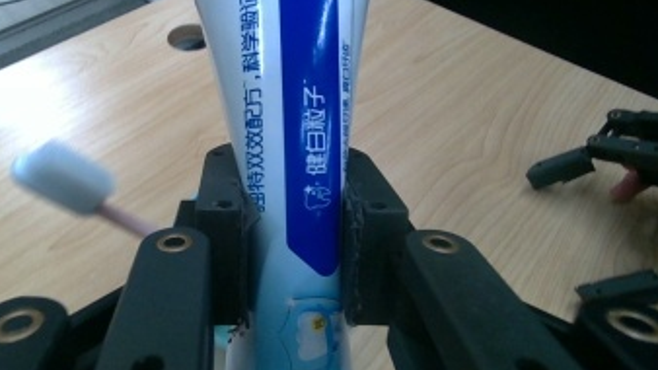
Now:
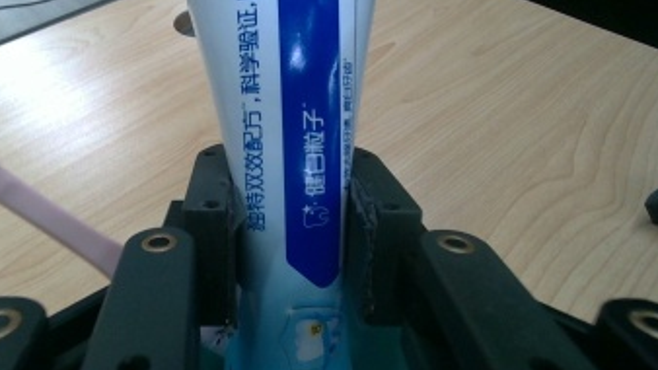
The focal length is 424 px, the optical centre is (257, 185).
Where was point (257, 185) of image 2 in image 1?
[258, 164]
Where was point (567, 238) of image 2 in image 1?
[477, 203]
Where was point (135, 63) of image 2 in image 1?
[136, 74]
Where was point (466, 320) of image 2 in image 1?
on the gripper
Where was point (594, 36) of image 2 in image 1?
[510, 43]
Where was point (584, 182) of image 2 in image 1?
[493, 161]
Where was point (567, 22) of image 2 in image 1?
[490, 32]
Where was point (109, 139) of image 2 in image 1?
[123, 139]
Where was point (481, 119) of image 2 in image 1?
[419, 115]
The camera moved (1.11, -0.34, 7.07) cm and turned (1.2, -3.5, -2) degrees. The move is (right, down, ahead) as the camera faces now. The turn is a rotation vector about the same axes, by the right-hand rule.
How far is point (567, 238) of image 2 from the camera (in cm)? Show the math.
Match in image 1: (477, 203)
Lens distortion: small
With the camera's turn undone = (477, 203) rotated by (-1.2, 3.5, 2) degrees = (510, 221)
Disparity in x = 510 - 567 = -57 px
Pixels from centre = 510 - 257 = 253 px
Depth = (focal length × move right - pixels from centre × move ahead) / disparity = (424 × 1.11 - 253 × 7.07) / (-57) = (470.64 - 1788.71) / (-57) = -1318.07 / (-57) = 23.1 cm
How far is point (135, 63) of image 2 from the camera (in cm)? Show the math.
Match in image 1: (136, 74)
Lens distortion: small
With the camera's turn undone = (136, 74) rotated by (-1.2, 3.5, 2) degrees = (168, 81)
Disparity in x = 168 - 135 = 33 px
Pixels from centre = 168 - 257 = -89 px
Depth = (focal length × move right - pixels from centre × move ahead) / disparity = (424 × 1.11 - (-89) × 7.07) / 33 = (470.64 - (-629.23)) / 33 = 1099.87 / 33 = 33.3 cm
